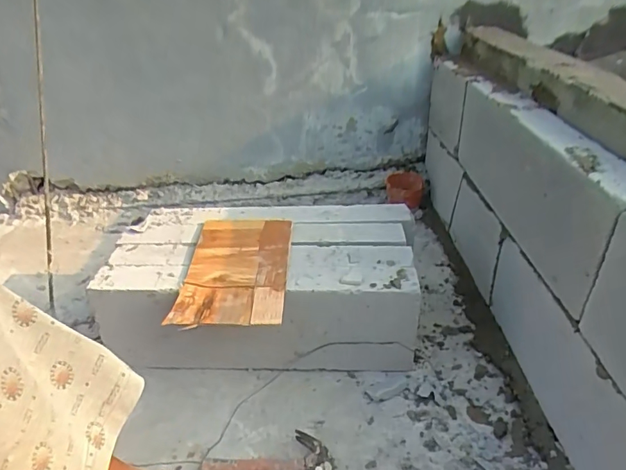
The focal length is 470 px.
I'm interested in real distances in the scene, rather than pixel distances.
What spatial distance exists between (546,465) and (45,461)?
72.3cm

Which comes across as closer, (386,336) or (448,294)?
(386,336)

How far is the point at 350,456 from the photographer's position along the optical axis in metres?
0.76

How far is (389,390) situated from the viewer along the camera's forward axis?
85.8 cm

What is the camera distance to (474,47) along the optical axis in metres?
1.09

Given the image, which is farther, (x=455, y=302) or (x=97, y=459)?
(x=455, y=302)

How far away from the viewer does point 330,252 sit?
0.90 metres

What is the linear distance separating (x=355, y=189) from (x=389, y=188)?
0.10m

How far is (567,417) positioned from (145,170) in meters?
1.23

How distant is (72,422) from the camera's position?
28.1 centimetres

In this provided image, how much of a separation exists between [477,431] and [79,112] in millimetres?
1324

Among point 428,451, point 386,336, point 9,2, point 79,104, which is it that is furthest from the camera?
point 79,104

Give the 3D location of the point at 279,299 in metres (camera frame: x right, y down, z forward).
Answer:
(-0.054, 0.106, 0.767)

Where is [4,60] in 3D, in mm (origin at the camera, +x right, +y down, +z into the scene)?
(-774, -437, 1168)

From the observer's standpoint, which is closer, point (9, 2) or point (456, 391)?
point (456, 391)

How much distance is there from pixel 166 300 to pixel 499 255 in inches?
25.02

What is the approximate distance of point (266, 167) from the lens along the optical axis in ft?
4.55

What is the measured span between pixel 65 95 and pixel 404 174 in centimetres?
101.9

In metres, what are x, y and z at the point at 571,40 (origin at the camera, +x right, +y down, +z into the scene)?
(0.664, -0.500, 1.194)

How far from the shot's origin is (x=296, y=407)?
2.771ft

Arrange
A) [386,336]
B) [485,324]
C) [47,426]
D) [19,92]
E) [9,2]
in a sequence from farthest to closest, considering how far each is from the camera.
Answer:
[19,92] > [9,2] > [485,324] > [386,336] > [47,426]

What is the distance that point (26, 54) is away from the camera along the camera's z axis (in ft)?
3.77

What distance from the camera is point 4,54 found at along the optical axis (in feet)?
3.80
